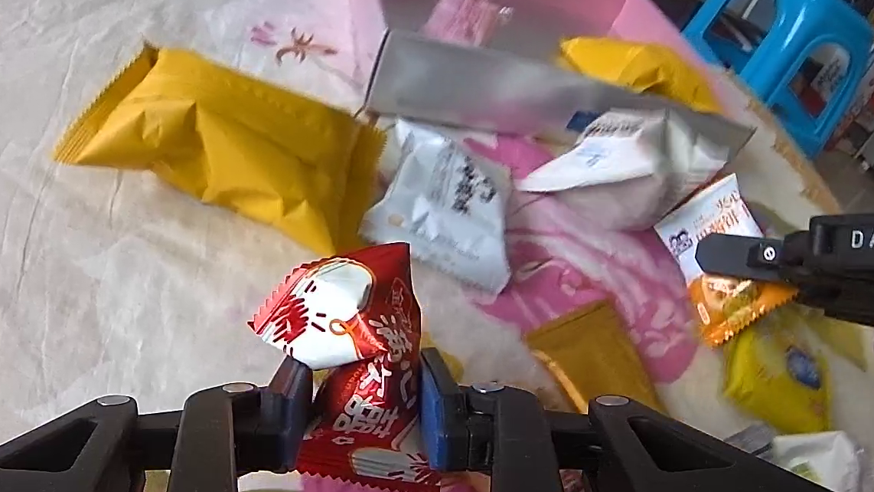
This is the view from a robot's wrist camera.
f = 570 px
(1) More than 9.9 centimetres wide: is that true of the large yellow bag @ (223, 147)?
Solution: Nope.
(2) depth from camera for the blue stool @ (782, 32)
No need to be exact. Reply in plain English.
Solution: About 88 centimetres from the camera.
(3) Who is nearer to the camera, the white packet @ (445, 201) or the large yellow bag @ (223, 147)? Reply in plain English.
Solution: The large yellow bag is in front.
